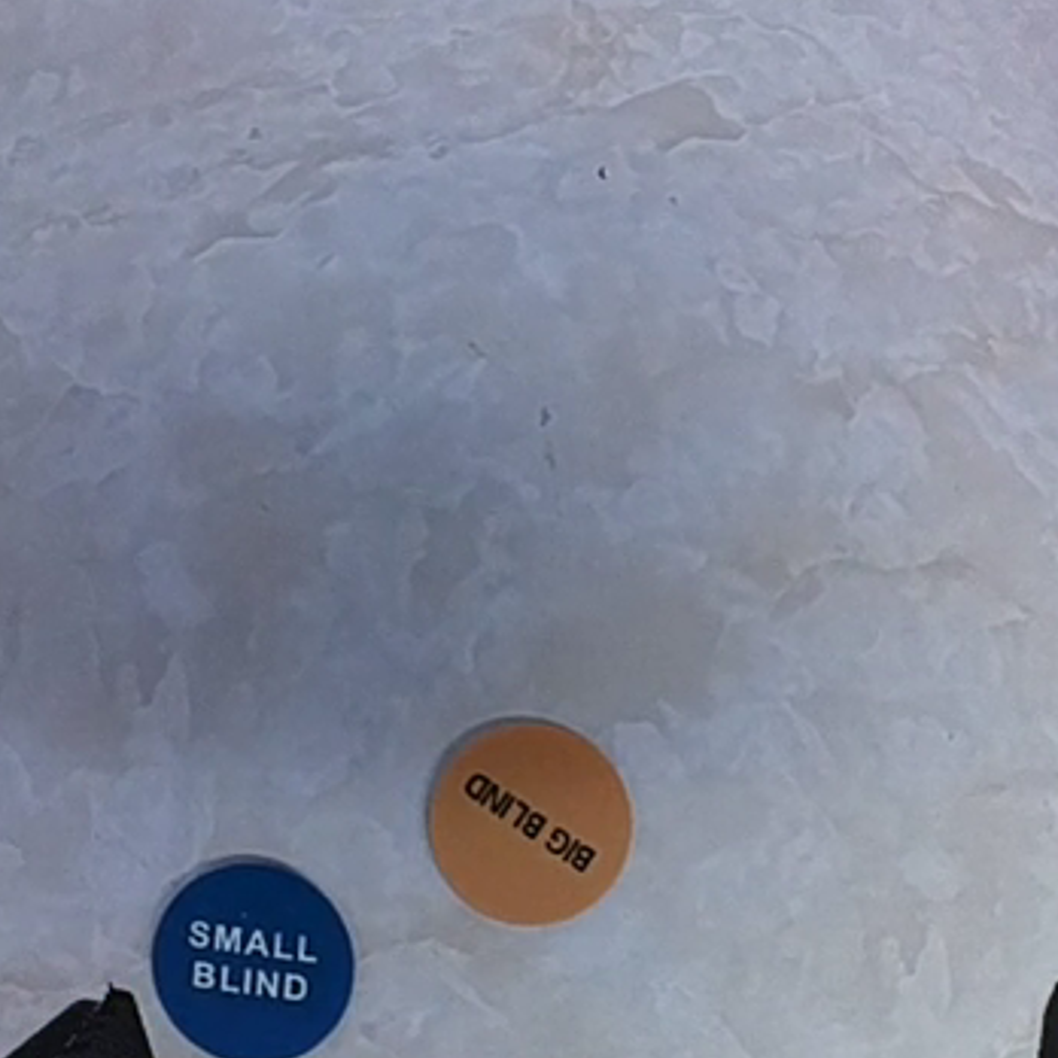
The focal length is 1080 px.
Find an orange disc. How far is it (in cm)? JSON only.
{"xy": [530, 822], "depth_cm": 25.0}
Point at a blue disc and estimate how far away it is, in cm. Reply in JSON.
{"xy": [253, 943], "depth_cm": 23.2}
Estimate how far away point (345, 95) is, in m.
0.32
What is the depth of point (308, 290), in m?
0.29
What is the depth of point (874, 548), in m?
0.29
